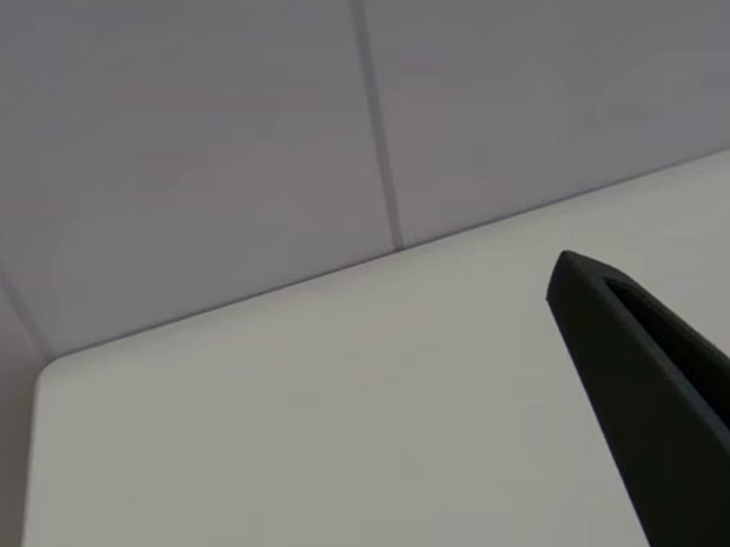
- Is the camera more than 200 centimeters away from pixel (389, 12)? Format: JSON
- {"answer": false}
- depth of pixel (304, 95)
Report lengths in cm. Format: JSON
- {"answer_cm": 69.2}
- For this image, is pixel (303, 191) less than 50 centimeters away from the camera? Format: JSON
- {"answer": false}
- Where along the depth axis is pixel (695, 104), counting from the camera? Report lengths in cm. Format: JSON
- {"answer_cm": 82.5}
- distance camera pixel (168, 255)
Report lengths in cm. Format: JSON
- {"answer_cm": 74.5}
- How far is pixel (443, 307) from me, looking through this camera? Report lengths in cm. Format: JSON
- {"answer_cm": 75.3}
